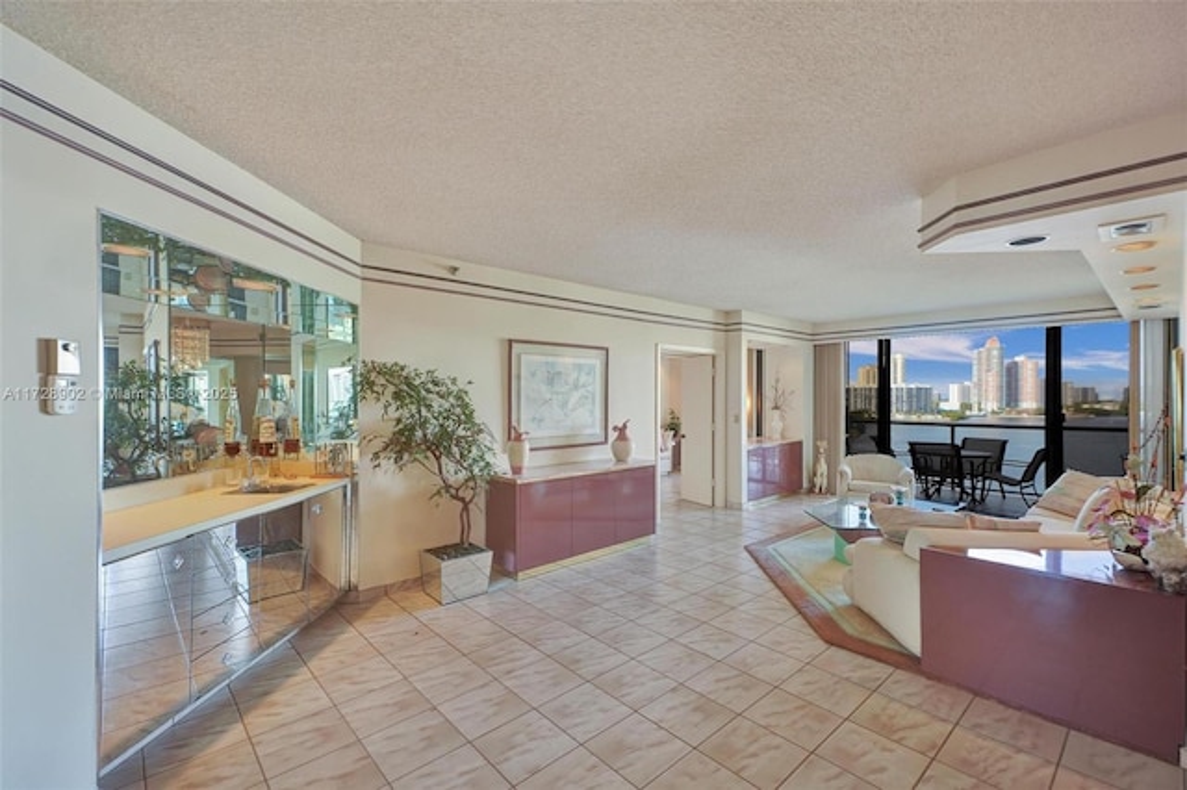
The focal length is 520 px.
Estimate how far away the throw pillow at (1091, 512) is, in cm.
371.1
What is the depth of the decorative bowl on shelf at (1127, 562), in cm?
228.9
